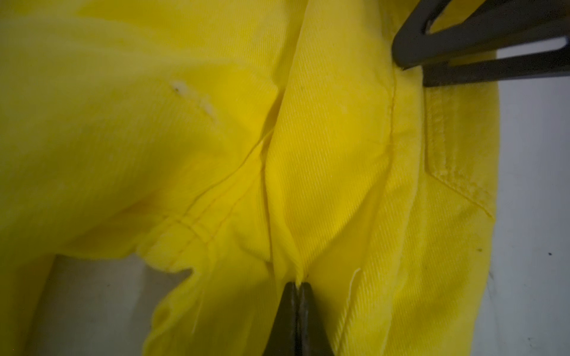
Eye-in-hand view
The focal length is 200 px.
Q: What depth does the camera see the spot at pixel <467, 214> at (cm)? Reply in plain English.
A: Approximately 10.7 cm.
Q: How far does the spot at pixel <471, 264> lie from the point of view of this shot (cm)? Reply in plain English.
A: Looks like 10.2 cm.
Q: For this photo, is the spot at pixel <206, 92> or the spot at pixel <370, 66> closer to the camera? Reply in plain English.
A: The spot at pixel <206, 92>, it seems.
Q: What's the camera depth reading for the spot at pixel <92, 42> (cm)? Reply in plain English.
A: It's 8.4 cm away.
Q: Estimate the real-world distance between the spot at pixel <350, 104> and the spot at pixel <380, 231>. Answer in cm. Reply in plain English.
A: Roughly 6.3 cm in a straight line.
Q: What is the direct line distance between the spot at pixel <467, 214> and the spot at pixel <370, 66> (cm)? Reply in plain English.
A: It comes to 9.2 cm.
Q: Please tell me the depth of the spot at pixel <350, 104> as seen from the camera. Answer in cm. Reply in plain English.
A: I'd estimate 10.7 cm.
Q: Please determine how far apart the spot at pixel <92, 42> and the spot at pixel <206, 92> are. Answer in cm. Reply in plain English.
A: That's roughly 4.8 cm.
